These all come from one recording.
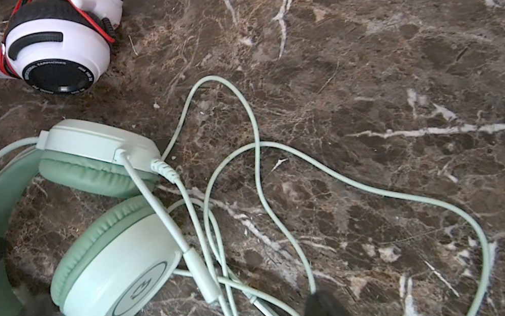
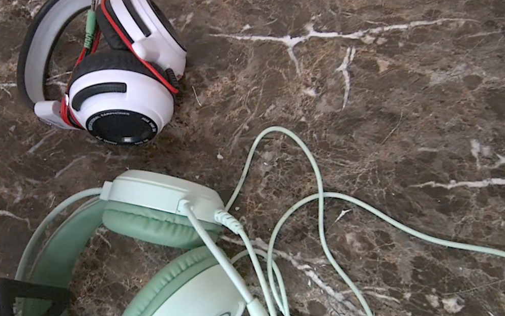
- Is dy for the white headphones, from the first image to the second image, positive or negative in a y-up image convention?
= negative
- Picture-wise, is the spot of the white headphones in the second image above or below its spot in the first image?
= below
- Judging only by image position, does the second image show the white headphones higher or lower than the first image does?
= lower
